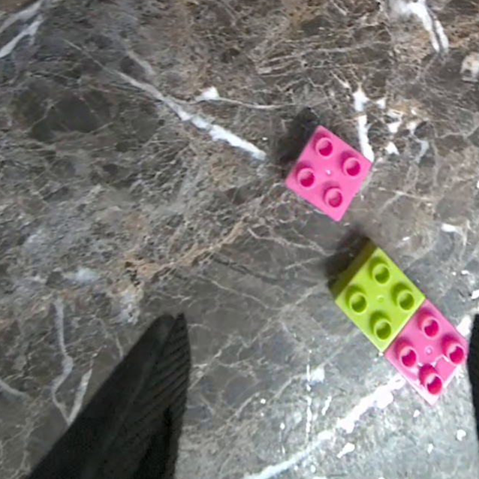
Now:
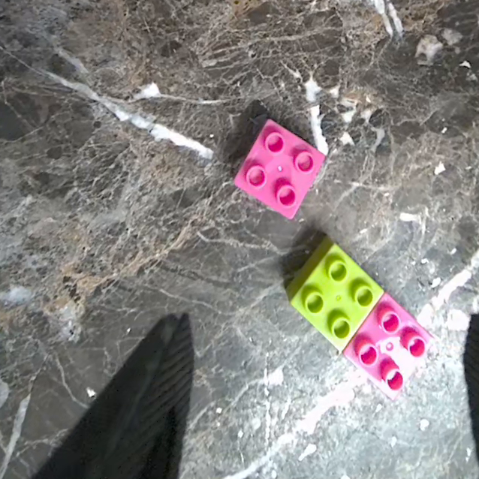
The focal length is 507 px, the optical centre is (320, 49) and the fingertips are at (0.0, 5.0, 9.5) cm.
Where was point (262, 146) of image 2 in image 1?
[313, 150]
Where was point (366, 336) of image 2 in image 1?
[406, 339]
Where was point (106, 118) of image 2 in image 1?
[170, 117]
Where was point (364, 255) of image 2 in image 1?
[406, 262]
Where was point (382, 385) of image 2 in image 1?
[421, 390]
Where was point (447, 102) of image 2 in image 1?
out of view
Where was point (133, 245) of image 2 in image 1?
[189, 237]
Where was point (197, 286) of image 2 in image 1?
[247, 280]
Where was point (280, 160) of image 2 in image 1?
[329, 164]
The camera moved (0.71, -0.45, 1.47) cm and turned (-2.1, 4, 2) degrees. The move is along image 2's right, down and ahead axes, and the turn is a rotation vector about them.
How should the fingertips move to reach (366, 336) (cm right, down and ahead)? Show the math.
Match in image 1: (406, 339)
Lens distortion: small
Without the rotation = (406, 339) rotated by (2.1, -4, -2) degrees = (378, 310)
Parallax in y = 310 - 336 = -26 px
Pixels from centre = 310 - 49 = 261 px
Depth = (focal length · move down - pixels from centre · move ahead) / parallax = (507 · (-0.45) - 261 · 1.47) / (-26) = (-228.15 - 383.67) / (-26) = -611.82 / (-26) = 23.5 cm
Right of the camera ≈ 2.1 cm
Down from the camera ≈ 12.5 cm
Offset = (right, down, depth) - fingertips = (2.1, 12.5, 23.5) - (0.0, 5.0, 9.5) = (2.1, 7.5, 14.0) cm
Between the fingers? no
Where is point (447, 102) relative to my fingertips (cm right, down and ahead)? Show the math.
Match in image 1: out of view, so can't triangulate
Depth by eye ≈ 27.0 cm
Right of the camera ≈ 6.8 cm
Down from the camera ≈ 2.6 cm
Offset = (right, down, depth) - fingertips = (6.8, 2.6, 27.0) - (0.0, 5.0, 9.5) = (6.8, -2.4, 17.5) cm
Between the fingers? no
